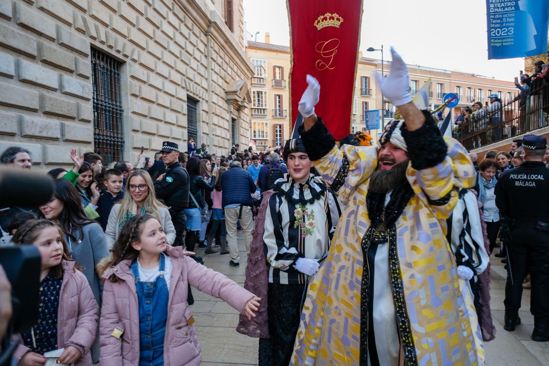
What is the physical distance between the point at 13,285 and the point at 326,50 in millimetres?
2974

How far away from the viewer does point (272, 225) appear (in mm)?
2836

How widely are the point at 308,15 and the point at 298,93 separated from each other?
68cm

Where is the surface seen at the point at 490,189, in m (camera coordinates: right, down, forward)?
(3.75, 0.11, 6.25)

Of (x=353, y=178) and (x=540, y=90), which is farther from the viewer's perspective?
(x=540, y=90)

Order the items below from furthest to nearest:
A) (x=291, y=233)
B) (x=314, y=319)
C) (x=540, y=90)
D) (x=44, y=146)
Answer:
(x=540, y=90) → (x=44, y=146) → (x=291, y=233) → (x=314, y=319)

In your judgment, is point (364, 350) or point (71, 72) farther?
point (71, 72)

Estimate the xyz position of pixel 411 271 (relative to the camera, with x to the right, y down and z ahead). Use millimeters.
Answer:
(710, 458, 1861)

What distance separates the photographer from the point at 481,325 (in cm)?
275

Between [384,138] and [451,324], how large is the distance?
1053 millimetres

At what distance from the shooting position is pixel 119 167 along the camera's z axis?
17.9ft

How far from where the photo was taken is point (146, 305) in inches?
89.3

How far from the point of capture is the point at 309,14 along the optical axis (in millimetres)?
3152

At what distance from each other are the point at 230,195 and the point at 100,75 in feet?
13.8

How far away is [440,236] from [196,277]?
5.01 ft

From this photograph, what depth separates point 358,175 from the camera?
2.19 meters

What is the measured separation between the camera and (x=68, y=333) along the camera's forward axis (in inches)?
92.0

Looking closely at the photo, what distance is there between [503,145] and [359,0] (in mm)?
10775

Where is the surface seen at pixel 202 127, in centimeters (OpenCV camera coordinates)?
(-296, -227, 1484)

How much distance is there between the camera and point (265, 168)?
367 inches

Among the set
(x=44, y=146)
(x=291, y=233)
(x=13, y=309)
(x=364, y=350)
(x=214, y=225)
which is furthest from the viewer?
(x=214, y=225)

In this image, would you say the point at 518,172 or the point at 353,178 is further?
the point at 518,172

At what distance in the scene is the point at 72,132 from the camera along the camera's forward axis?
677 centimetres
